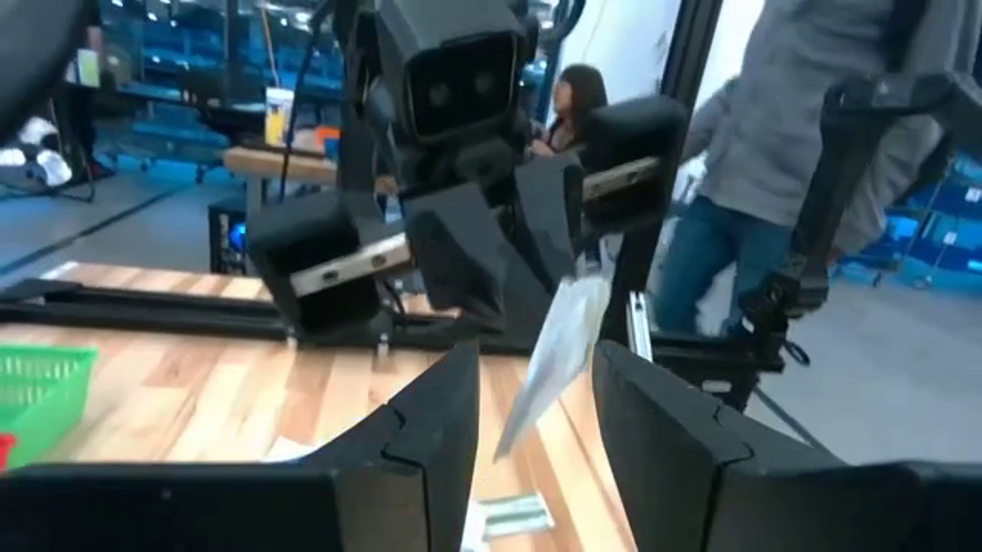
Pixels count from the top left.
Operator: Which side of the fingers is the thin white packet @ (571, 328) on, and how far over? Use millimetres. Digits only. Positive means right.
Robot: 10
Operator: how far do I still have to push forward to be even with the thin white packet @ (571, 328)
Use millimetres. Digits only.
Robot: 19
